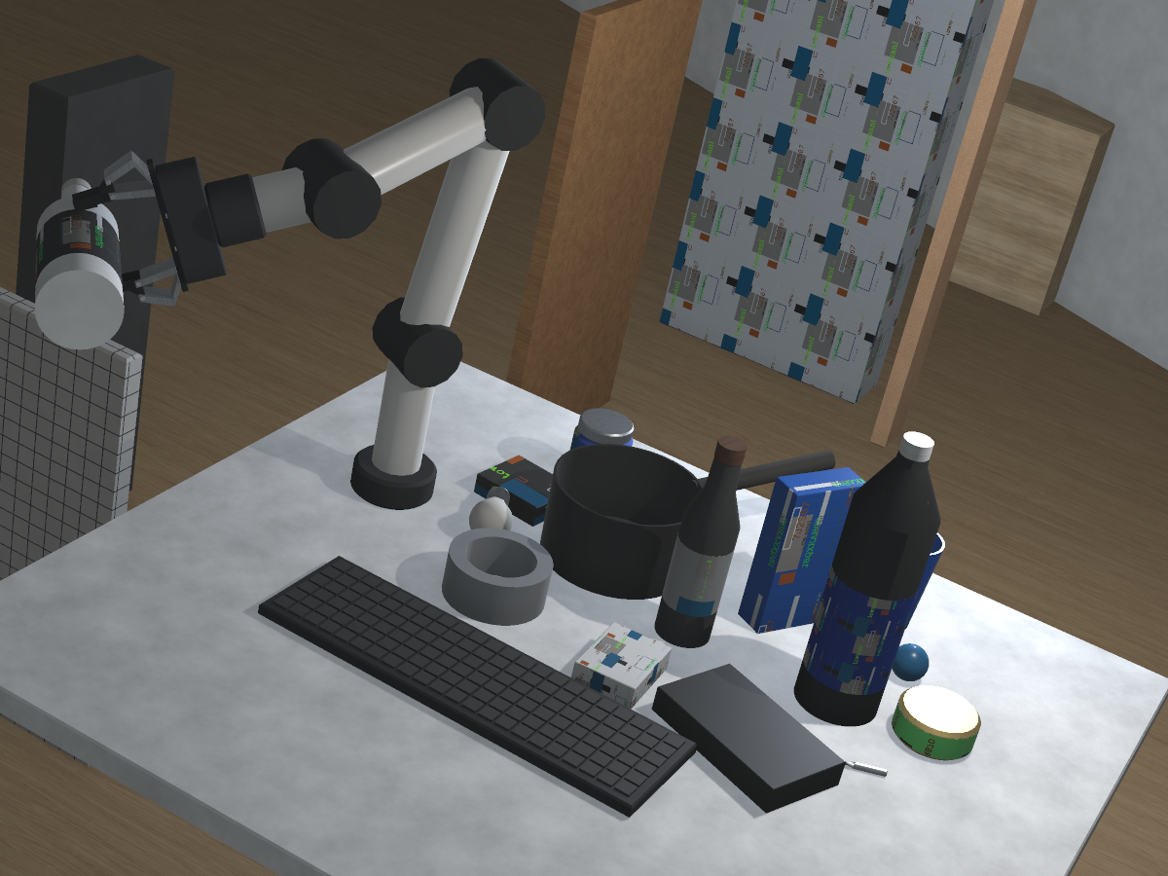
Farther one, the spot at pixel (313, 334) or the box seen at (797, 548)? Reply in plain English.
My answer is the spot at pixel (313, 334).
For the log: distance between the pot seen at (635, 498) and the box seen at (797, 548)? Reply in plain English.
About 0.8 feet, straight-line.
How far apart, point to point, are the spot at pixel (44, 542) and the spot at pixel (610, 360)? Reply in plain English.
5.4 feet or so.
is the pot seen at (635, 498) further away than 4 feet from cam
yes
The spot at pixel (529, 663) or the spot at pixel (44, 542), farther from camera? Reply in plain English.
The spot at pixel (44, 542) is more distant.
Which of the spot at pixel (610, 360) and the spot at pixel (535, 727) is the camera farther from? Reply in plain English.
The spot at pixel (610, 360), I'd say.
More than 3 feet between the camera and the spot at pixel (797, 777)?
yes
